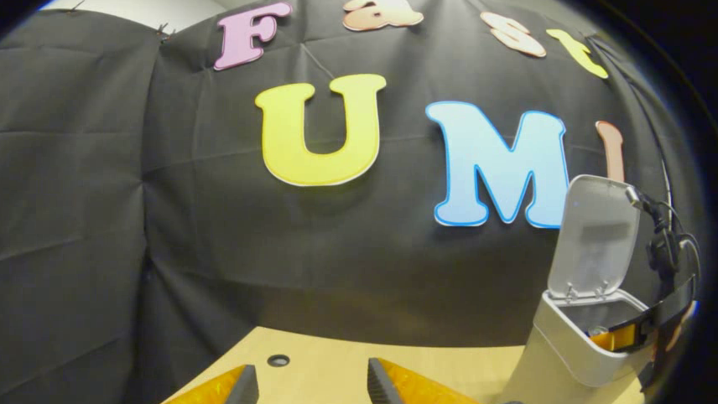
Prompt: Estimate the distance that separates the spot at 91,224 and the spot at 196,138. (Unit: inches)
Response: Straight line: 17.9 in.

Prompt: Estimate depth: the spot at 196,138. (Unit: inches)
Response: The depth is 27.2 in.

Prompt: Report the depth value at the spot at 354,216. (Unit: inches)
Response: Roughly 24.5 in.

